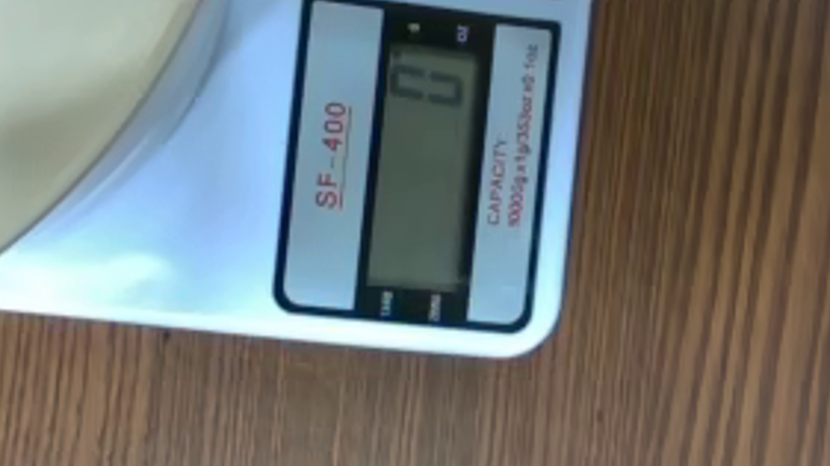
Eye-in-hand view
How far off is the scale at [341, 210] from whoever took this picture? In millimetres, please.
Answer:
About 202mm from the camera.
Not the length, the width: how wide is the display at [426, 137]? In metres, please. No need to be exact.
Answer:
0.02m or so.
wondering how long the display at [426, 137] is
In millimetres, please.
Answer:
I'd say 51mm.
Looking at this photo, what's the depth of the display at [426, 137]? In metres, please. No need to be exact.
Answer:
The depth is 0.20m.
